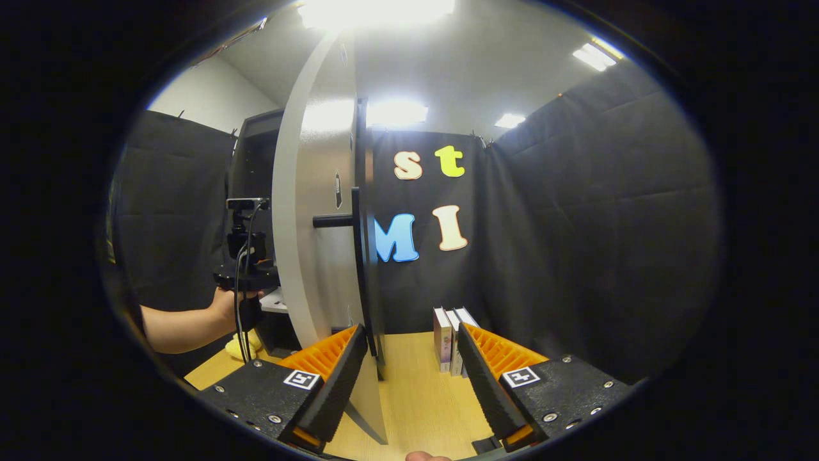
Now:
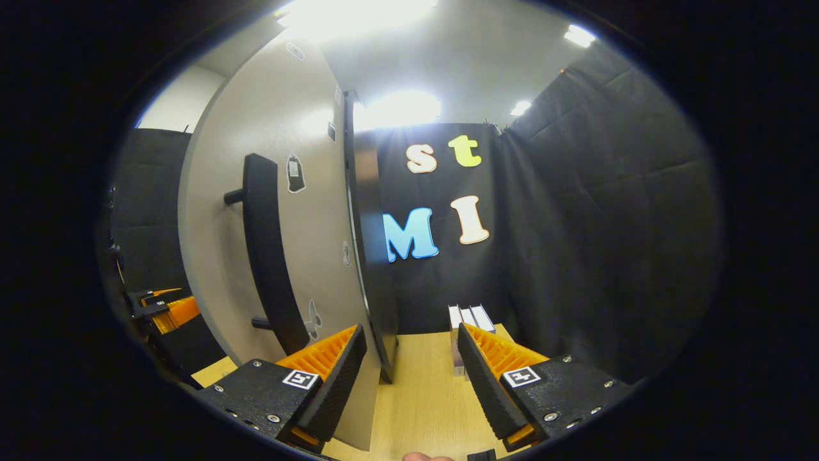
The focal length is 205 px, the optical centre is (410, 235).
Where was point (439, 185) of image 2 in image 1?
[423, 192]
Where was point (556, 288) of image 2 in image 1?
[528, 294]
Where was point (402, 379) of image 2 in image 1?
[392, 377]
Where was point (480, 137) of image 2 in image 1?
[466, 149]
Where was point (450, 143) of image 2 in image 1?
[437, 153]
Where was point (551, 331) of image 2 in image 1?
[524, 333]
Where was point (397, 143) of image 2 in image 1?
[386, 149]
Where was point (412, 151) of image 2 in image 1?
[400, 157]
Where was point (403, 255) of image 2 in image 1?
[385, 258]
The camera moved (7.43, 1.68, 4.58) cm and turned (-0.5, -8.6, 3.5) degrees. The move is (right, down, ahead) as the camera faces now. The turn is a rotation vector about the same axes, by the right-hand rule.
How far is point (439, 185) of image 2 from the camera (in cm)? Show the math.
In image 1: (423, 192)
Lens distortion: too large to triangulate
Depth by eye ≈ 118.0 cm
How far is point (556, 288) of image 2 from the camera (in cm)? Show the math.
In image 1: (528, 294)
Lens distortion: too large to triangulate
Depth by eye ≈ 72.5 cm
